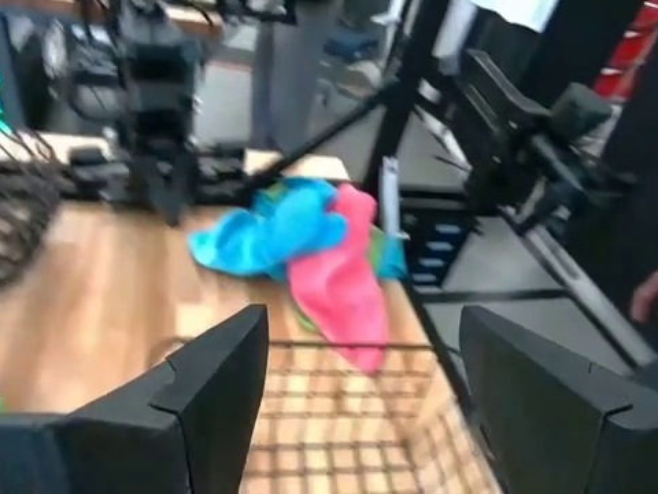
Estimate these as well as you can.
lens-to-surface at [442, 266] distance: 36 inches
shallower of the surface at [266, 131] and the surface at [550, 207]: the surface at [550, 207]
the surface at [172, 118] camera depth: 18 inches
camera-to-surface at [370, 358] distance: 21 inches
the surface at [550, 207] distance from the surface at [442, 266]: 11 inches
